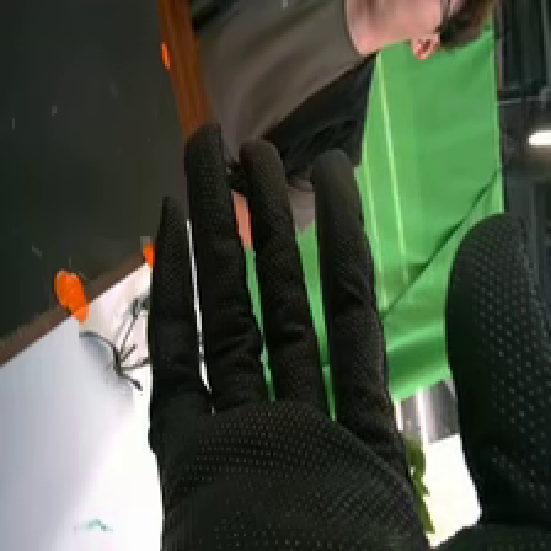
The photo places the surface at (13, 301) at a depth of 14.4 cm.
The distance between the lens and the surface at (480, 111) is 136.3 cm.
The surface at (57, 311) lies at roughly 16.6 cm from the camera.
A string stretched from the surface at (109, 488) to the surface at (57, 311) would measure 7.2 cm.
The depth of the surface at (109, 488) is 18.1 cm.
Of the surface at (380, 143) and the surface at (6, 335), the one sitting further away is the surface at (380, 143).
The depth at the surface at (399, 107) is 137.7 cm.
